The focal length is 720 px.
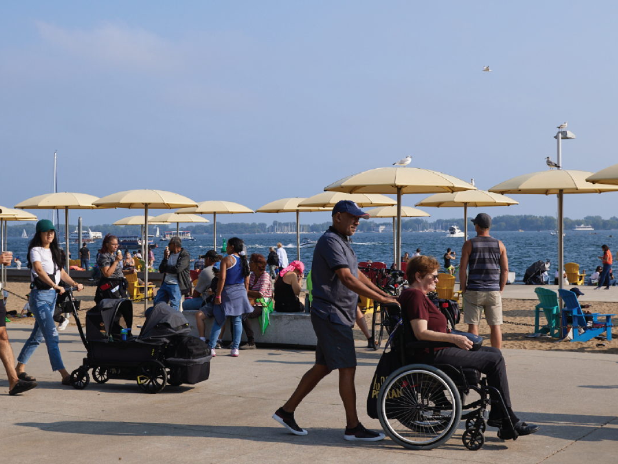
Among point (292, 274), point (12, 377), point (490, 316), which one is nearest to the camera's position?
point (12, 377)

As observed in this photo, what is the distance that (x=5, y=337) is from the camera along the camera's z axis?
22.0ft

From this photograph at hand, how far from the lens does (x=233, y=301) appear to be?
9235mm

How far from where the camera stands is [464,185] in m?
10.8

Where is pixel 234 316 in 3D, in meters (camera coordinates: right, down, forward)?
(-0.97, 1.09, 9.33)

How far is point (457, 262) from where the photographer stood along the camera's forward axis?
3993 cm

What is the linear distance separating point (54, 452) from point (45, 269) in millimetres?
2814

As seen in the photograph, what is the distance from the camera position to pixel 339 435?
5305 millimetres

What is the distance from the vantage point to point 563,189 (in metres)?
11.9

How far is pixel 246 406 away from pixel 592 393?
3.27 m

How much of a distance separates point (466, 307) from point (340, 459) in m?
4.17

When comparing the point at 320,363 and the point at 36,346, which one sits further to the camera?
the point at 36,346

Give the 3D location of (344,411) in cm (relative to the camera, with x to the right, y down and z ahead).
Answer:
(29, 147, 595)

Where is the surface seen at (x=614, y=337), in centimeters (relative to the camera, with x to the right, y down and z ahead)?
(478, 165, 1163)

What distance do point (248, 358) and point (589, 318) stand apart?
17.4 ft

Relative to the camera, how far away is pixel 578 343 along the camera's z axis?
1100 centimetres

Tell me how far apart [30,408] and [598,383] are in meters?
5.51

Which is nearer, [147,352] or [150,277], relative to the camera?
[147,352]

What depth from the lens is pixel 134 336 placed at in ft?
24.1

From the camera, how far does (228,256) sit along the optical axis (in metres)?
9.17

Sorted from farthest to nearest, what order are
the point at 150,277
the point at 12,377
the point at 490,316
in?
the point at 150,277
the point at 490,316
the point at 12,377

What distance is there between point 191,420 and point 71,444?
1.08m

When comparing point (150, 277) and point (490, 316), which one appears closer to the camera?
point (490, 316)
